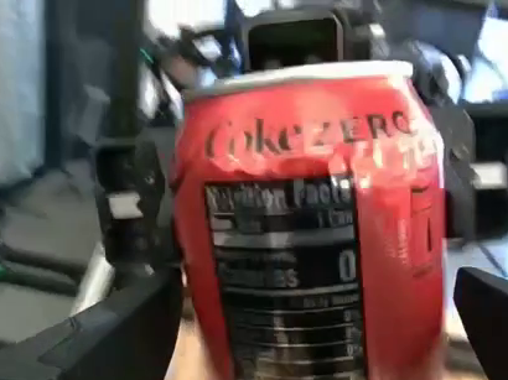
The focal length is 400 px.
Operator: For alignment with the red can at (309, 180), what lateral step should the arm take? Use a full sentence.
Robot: The sideways correction needed to align the end effector with the red can is 0.007 m to the left.
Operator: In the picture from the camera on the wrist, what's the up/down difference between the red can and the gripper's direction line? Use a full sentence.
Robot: In the end effector frame, the vertical misalignment between the approach axis and the red can is 0.035 m up.
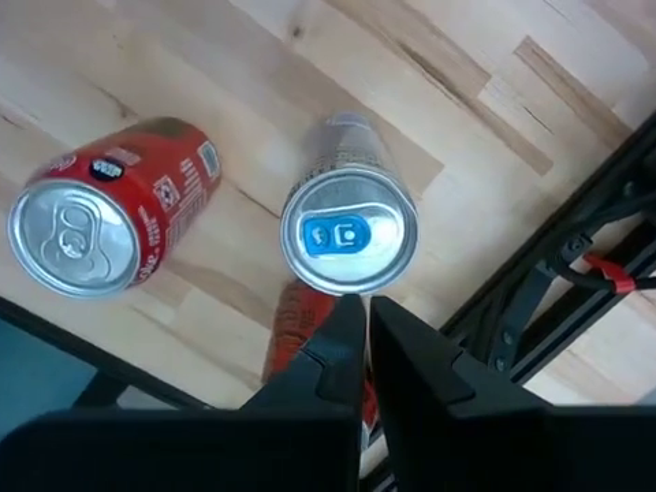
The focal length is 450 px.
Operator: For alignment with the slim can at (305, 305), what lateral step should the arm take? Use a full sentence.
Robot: The sideways correction needed to align the end effector with the slim can at (305, 305) is 0.027 m to the left.
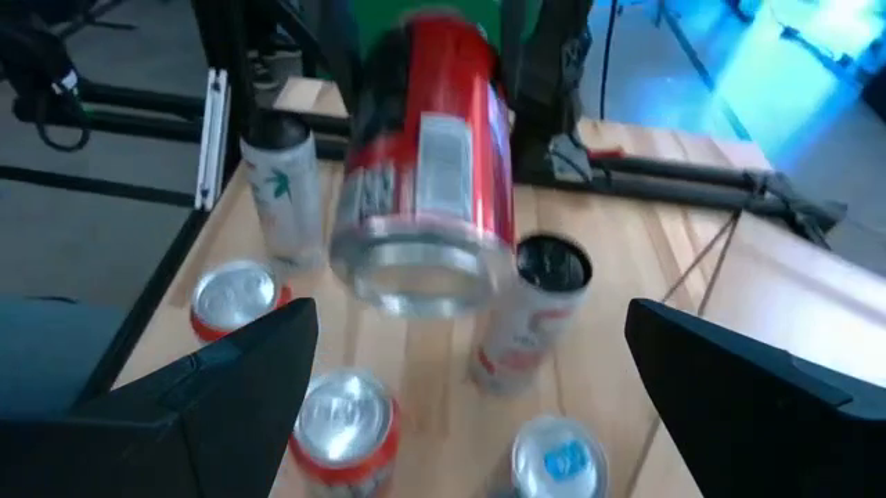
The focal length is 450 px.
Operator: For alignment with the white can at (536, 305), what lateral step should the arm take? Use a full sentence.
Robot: The sideways correction needed to align the end effector with the white can at (536, 305) is 0.051 m to the right.
